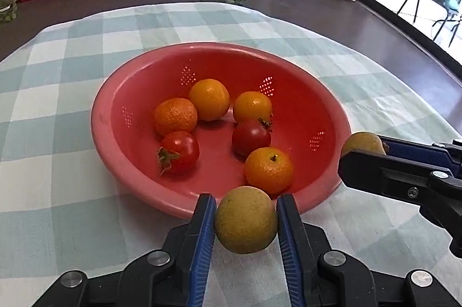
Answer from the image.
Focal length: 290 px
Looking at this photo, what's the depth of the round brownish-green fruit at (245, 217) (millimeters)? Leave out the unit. 106
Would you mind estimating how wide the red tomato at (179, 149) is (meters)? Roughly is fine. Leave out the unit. 0.03
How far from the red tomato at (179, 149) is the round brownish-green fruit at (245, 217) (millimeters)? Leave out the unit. 119
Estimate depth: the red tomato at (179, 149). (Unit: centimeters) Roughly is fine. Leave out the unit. 21
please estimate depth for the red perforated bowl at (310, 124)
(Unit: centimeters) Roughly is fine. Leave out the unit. 25
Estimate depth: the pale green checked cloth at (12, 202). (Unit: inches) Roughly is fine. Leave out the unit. 7
